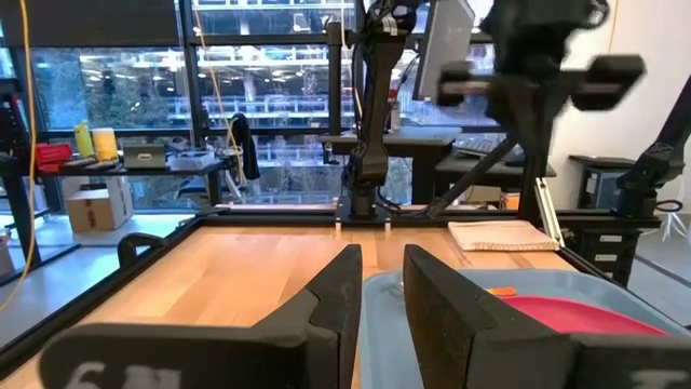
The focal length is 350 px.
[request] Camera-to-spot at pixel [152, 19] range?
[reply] Roughly 2.94 m from the viewpoint.
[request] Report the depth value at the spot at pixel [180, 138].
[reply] It's about 3.34 m away.
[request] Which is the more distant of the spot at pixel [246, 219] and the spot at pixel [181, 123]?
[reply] The spot at pixel [181, 123], I'd say.
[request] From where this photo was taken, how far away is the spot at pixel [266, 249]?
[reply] Its depth is about 0.70 m.
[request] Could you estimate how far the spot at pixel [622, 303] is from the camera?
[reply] 0.46 m or so.
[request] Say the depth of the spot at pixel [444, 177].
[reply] I'd estimate 1.21 m.
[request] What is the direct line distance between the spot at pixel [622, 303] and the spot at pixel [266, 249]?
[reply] Roughly 0.58 m in a straight line.
